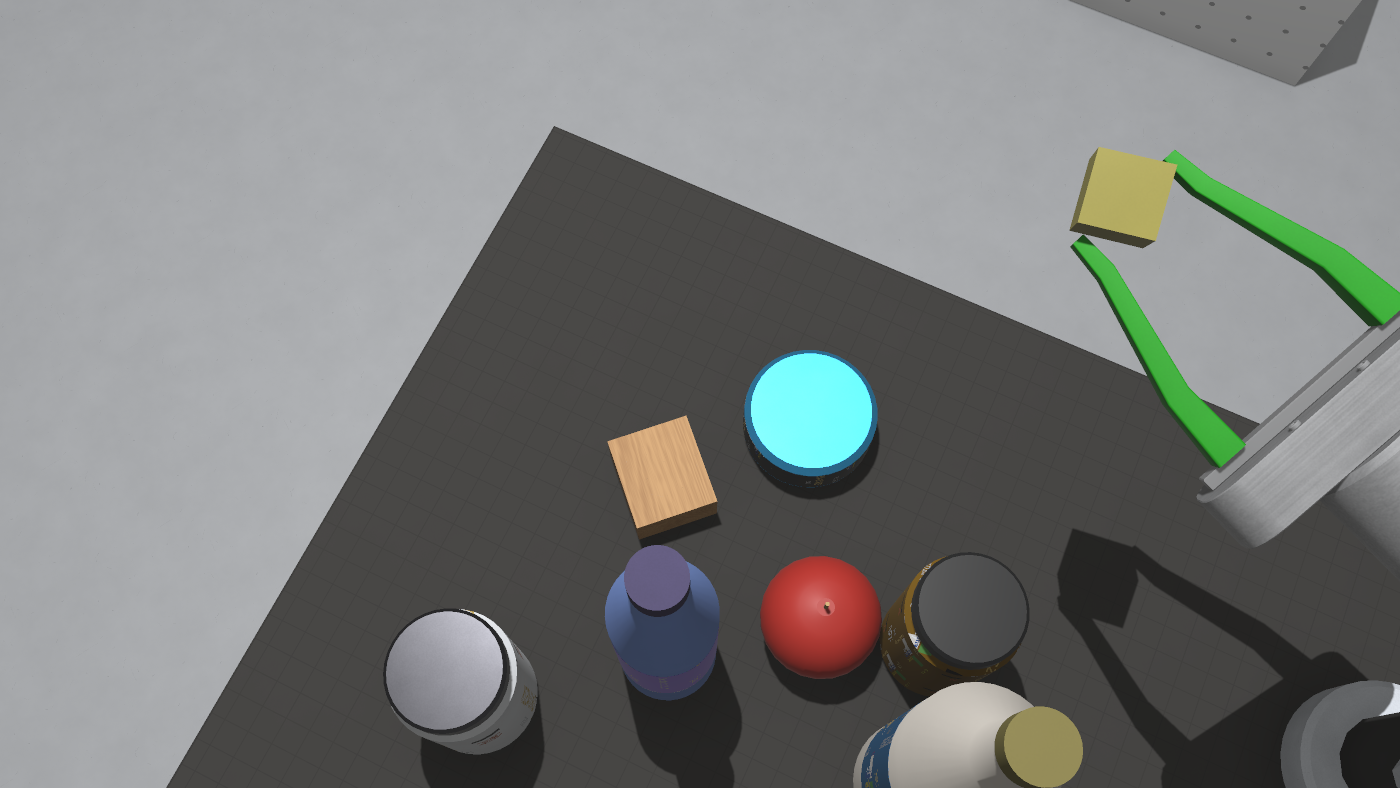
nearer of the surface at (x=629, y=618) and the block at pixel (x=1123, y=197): the block at pixel (x=1123, y=197)
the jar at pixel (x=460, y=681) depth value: 673 mm
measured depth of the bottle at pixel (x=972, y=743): 546 mm
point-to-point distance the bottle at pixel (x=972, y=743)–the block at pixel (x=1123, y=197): 235 mm
